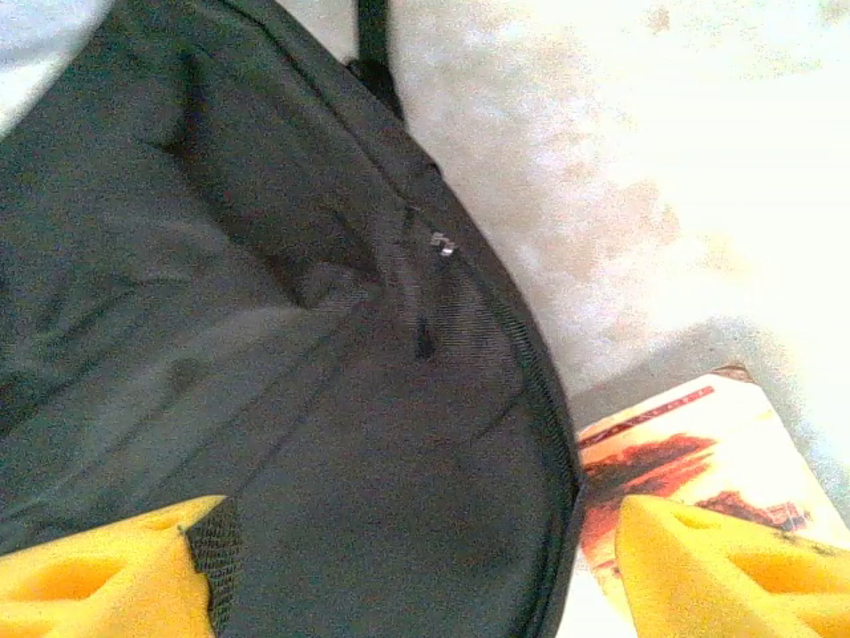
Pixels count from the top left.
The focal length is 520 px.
Measured sideways from the fingers, the position of the bag near (266, 332) is 7 cm to the left.
Counting only the direction the gripper points, the bag near (266, 332) is ahead of the jaw tips by 14 cm.
